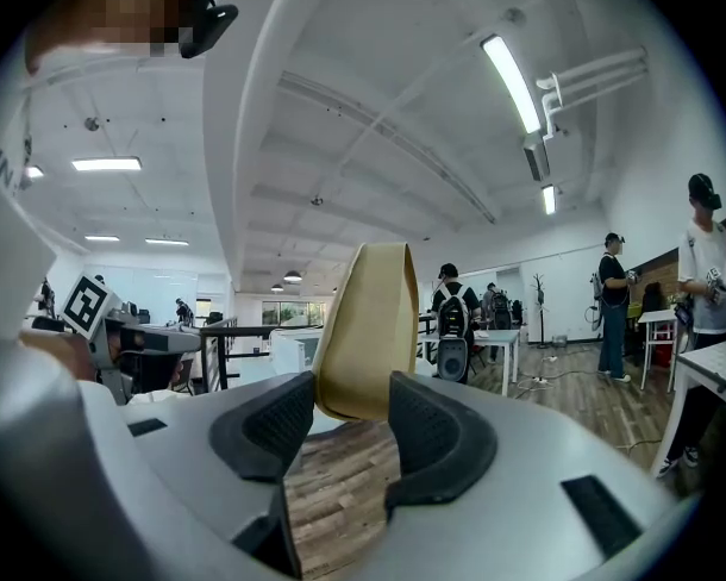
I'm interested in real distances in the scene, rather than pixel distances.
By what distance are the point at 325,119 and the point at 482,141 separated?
2360 millimetres

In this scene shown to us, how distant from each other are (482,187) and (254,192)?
4931mm

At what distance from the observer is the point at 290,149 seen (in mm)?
2270

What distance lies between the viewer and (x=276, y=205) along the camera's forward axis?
388.1cm

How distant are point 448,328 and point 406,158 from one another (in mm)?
2815

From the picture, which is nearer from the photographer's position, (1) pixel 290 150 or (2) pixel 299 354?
(2) pixel 299 354

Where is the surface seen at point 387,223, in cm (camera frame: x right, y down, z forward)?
(75.0, -202.9, 522.9)

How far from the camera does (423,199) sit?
3.963 metres

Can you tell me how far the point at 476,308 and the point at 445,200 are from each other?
3232mm

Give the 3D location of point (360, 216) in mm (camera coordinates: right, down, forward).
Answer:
(-70, -2023, 4671)

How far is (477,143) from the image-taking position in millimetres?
2048

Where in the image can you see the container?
[367,333]

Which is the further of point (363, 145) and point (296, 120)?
point (363, 145)

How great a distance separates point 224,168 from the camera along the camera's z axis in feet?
3.245

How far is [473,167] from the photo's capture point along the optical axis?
2.594 meters

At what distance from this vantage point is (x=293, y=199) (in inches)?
144.75

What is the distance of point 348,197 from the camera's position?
3.881 metres

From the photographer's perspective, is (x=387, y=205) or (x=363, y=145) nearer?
(x=363, y=145)
